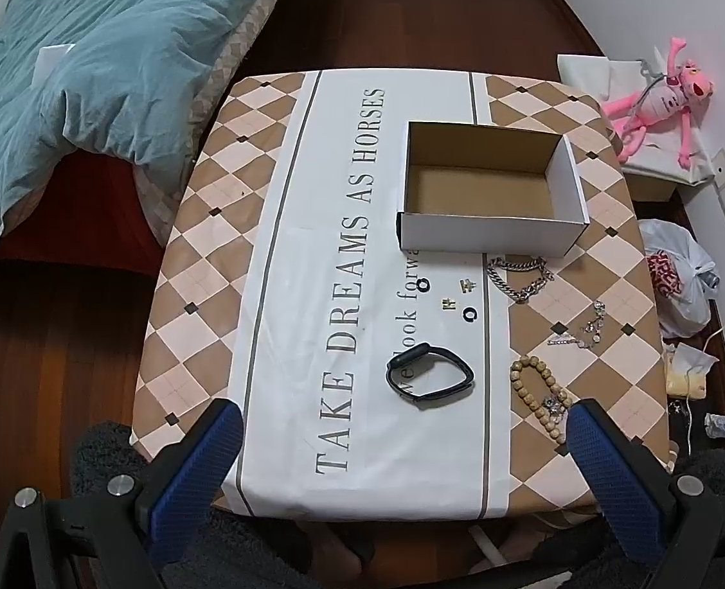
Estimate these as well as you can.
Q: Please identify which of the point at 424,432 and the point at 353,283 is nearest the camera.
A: point at 424,432
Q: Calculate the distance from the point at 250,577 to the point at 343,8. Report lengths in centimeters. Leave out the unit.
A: 183.9
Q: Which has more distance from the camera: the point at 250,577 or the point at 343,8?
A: point at 343,8
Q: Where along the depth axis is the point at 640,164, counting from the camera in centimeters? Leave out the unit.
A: 71.5
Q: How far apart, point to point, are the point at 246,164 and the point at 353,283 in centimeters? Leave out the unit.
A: 22.4
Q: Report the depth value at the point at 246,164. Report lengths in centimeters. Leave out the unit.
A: 47.3
